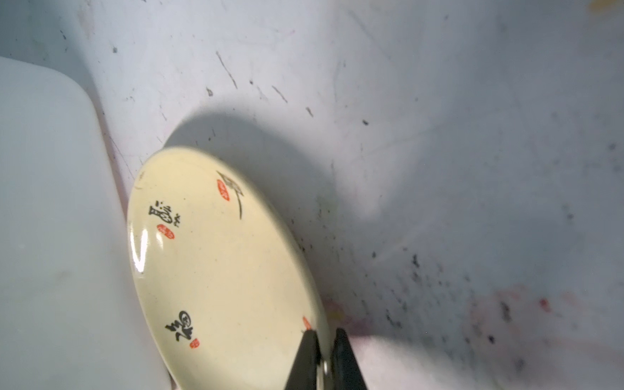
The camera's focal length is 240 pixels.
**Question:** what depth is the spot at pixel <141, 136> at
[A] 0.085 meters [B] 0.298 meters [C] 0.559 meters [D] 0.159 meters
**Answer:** D

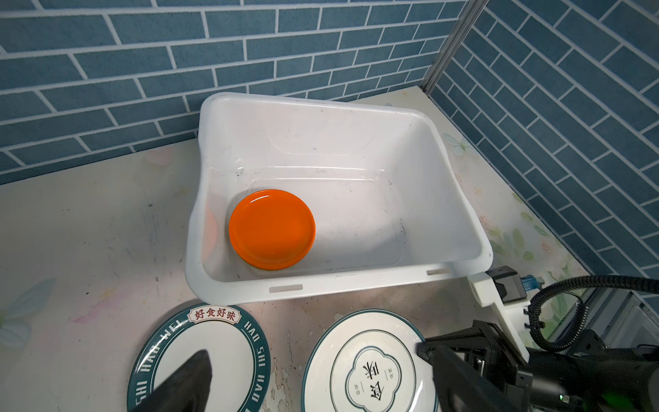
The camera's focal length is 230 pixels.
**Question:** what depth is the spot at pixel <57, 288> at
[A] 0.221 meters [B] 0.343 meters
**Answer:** B

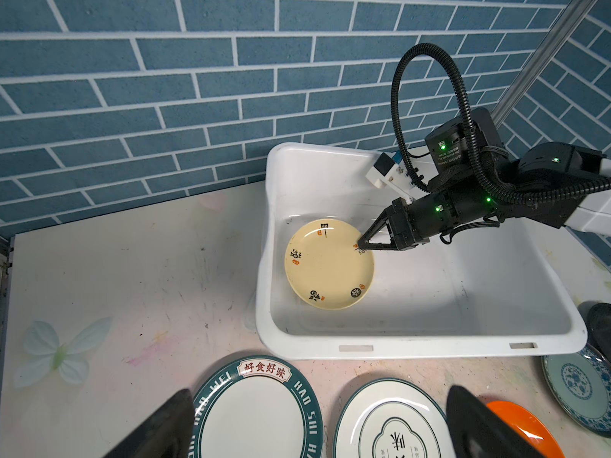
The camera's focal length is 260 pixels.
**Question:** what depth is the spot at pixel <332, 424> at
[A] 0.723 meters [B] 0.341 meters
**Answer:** B

